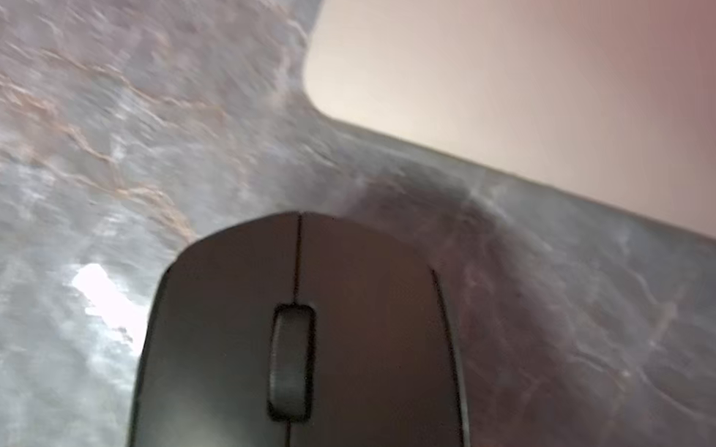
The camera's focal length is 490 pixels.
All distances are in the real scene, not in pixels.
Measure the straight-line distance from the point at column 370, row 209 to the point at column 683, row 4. around 7.0 cm
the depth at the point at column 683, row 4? around 10.6 cm
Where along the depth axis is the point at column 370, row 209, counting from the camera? around 11.9 cm
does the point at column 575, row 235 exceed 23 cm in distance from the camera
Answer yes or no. no
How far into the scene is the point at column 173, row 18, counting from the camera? around 12.6 cm
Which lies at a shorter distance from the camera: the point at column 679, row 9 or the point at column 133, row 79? the point at column 679, row 9
